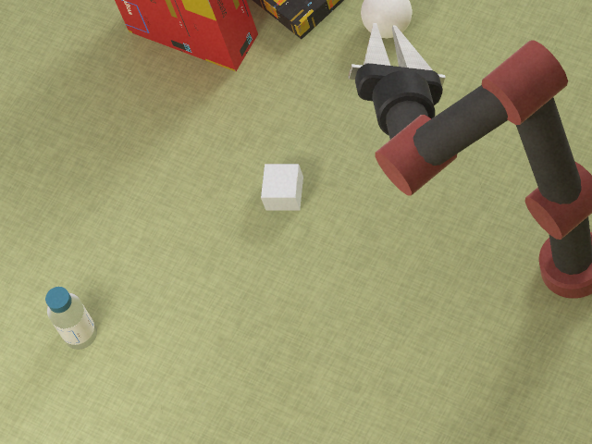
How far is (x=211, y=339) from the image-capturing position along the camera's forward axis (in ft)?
8.752

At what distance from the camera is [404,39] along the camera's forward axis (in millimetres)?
2565

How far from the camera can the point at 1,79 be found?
290.5 centimetres

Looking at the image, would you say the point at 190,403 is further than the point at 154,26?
No

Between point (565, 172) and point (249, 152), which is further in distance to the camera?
point (249, 152)

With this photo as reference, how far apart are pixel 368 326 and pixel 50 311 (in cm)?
39.4

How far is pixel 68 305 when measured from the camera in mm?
2612

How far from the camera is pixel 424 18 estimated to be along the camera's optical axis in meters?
2.832

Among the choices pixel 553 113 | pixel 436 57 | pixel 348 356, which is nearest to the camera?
pixel 553 113

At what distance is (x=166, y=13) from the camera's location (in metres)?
2.788

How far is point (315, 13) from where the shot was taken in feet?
9.297

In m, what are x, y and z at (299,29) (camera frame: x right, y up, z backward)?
(0.004, 0.256, -2.828)

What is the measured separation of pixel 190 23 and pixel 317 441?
586 mm

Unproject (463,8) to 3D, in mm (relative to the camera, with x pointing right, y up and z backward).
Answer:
(223, 283, -2827)

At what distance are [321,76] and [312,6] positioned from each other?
0.317 feet

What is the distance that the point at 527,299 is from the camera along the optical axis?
261.8 cm

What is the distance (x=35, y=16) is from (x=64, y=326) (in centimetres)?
52.4

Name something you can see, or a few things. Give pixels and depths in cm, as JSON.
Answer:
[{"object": "ball", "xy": [386, 15], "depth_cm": 277.3}]
